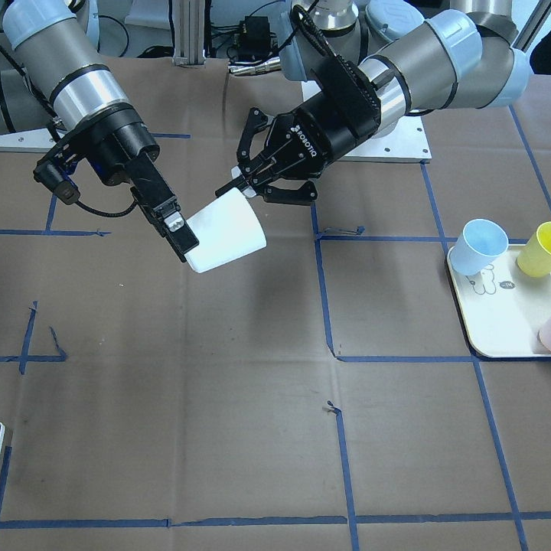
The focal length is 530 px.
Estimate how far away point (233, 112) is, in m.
1.127
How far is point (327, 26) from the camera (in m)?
0.892
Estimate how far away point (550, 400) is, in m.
0.851
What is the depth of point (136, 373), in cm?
83.8
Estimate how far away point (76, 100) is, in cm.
55.9
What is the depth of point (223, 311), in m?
0.899
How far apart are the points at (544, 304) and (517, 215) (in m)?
0.195
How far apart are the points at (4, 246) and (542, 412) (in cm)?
93.3
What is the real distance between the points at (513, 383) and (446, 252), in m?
0.252
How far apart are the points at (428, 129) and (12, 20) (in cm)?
87.4
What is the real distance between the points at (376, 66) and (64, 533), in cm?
70.2
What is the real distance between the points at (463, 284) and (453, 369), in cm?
16.4
